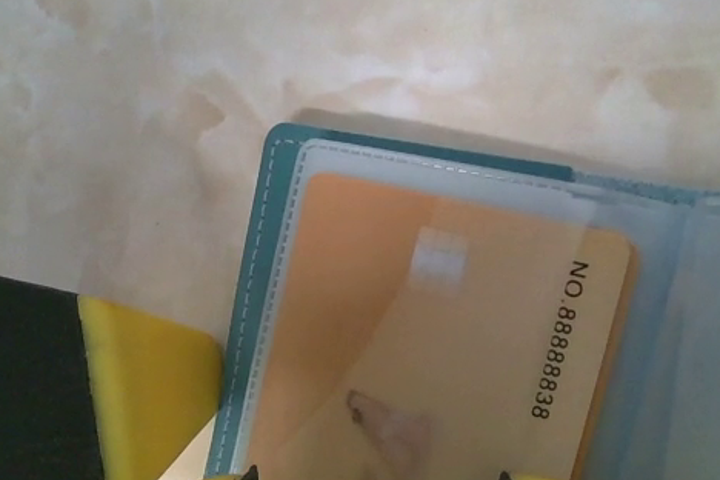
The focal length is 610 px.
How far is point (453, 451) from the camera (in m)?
0.10
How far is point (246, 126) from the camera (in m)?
0.13
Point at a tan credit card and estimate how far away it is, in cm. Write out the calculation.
Location: (445, 334)
Edge pixels: (260, 396), (579, 465)
Span in the image = √((579 − 260)² + (465 − 396)²) = 326 px
Real span ≈ 5.8 cm
Depth = focal length × real span / span in the image = 610 × 5.8 / 326 = 10.9 cm
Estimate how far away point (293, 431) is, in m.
0.11
